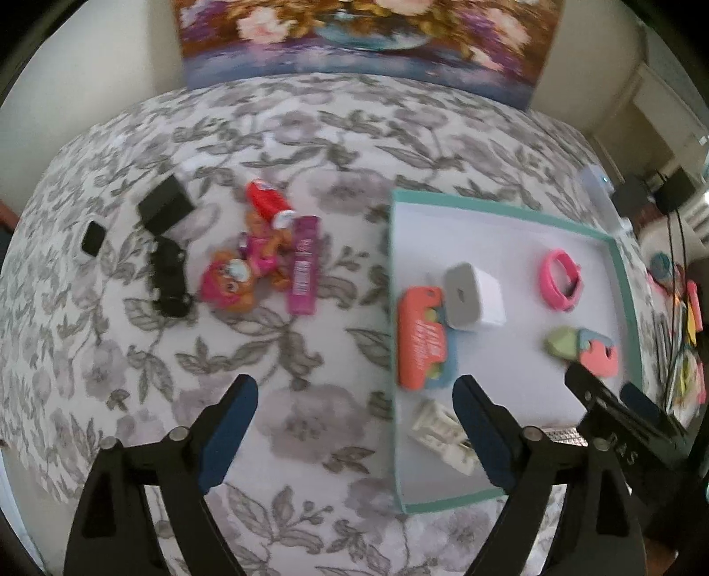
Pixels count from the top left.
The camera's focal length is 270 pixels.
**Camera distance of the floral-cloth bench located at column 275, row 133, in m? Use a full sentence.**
Along the camera's viewing axis, the floral-cloth bench located at column 275, row 133 is 0.253 m out.

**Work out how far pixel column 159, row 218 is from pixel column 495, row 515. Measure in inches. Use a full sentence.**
Measured point to point, pixel column 159, row 218 and pixel column 495, row 515 are 15.6 in apart.

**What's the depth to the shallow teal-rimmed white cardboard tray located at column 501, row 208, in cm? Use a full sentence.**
From where the picture was taken, the shallow teal-rimmed white cardboard tray located at column 501, row 208 is about 20.7 cm away.

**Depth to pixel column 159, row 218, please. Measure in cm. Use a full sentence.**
The distance from the camera to pixel column 159, row 218 is 19.6 cm.

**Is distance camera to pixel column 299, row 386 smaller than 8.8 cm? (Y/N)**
N.

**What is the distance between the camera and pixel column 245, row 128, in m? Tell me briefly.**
The depth of pixel column 245, row 128 is 0.257 m.

